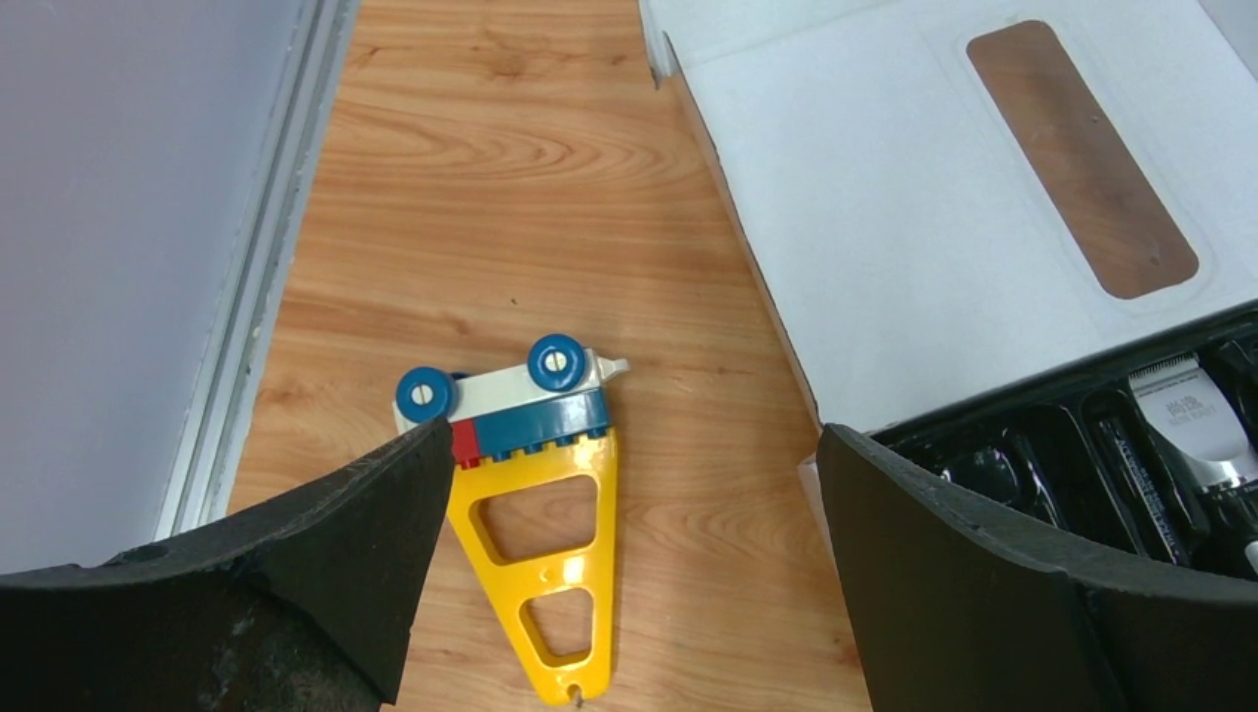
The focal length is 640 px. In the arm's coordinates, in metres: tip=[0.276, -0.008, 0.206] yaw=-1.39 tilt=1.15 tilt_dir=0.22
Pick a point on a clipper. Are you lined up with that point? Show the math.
Clipper: at (1189, 423)
Going straight down, the gripper lands at: (669, 490)
Gap right in the image ≈ 0.234 m
Gap up in the image ≈ 0.026 m
Image right, in the arm's axes = (cos(yaw), sin(yaw)) = (cos(-1.39), sin(-1.39)) = (0.180, -0.984)
Image up, in the arm's axes = (-sin(yaw), cos(yaw)) = (0.984, 0.180)
Move = gap right × image right + gap up × image up = 0.234 × (0.180, -0.984) + 0.026 × (0.984, 0.180) = (0.068, -0.226) m
Target = tip + move = (0.276, -0.008) + (0.068, -0.226) = (0.344, -0.234) m
Length of the move = √(0.068² + (-0.226)²) = 0.236 m
Lined up (within 0.02 m)? 0.236 ≥ 0.02, so no
